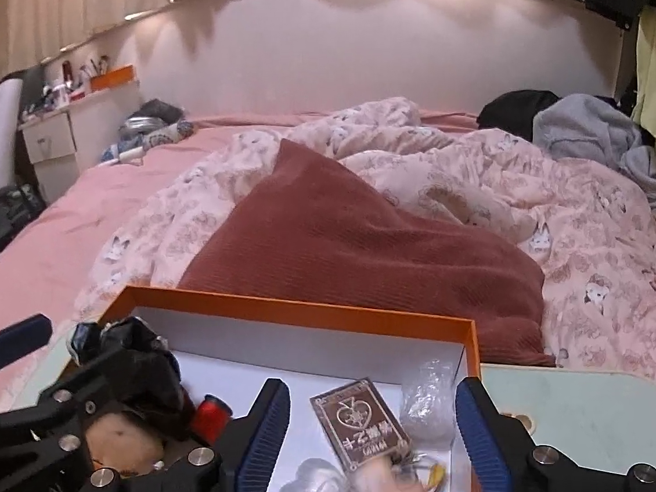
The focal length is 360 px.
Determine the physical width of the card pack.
About 0.04 m
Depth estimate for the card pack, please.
About 0.19 m
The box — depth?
About 0.20 m
